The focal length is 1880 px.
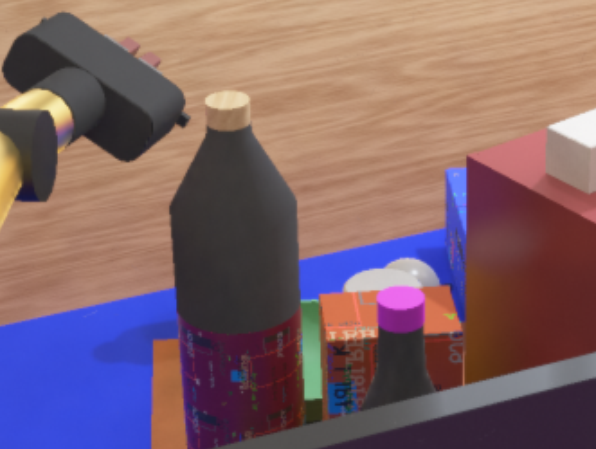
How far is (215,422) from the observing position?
52.57 inches

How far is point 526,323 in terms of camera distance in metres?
1.32

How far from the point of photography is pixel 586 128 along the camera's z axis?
1.27m

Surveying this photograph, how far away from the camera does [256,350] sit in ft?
4.28

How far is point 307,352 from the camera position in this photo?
1551 mm

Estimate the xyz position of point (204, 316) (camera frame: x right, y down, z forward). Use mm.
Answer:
(-64, 63, 1297)

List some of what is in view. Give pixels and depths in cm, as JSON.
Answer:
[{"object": "bottle", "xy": [236, 285], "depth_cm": 127.9}, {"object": "block", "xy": [593, 150], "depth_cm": 124.9}]

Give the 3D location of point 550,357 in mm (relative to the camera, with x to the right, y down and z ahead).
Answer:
(176, 93, 1311)

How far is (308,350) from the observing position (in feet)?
5.09

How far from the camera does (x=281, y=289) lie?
1296 millimetres

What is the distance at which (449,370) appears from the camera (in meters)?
1.28
